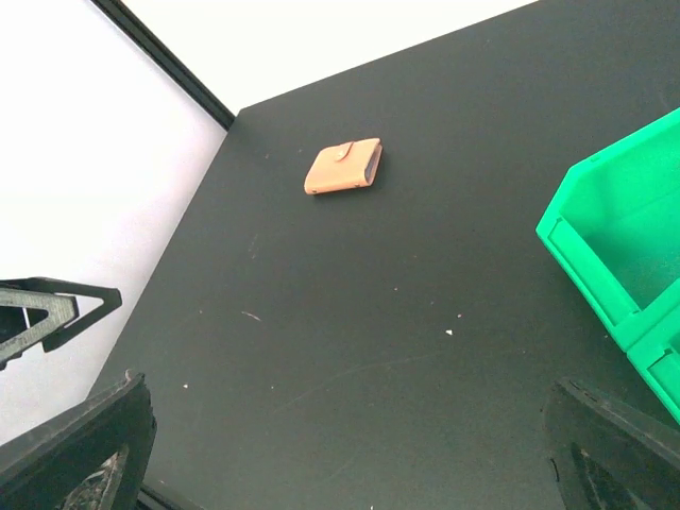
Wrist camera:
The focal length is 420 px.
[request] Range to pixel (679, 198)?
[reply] Around 32.5 centimeters.
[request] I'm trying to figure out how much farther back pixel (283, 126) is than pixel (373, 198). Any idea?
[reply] Looks like 24.9 centimeters.
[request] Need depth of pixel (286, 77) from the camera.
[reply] Close to 85.7 centimeters.
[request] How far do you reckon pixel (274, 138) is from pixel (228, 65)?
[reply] About 23.4 centimeters apart.
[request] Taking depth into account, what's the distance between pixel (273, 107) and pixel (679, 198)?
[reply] It comes to 70.8 centimeters.
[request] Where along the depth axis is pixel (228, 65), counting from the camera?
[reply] About 87.1 centimeters.
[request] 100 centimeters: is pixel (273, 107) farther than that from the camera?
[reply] Nope
